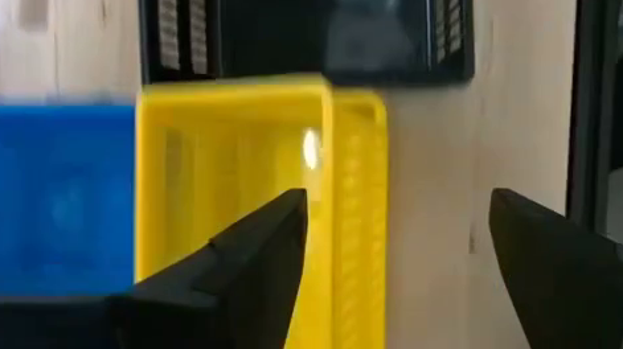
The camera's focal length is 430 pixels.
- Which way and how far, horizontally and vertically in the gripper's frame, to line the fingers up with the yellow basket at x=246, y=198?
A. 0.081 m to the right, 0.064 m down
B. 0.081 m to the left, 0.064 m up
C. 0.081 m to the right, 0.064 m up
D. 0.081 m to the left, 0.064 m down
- D
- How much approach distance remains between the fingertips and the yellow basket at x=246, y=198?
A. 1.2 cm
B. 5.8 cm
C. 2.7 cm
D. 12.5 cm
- D
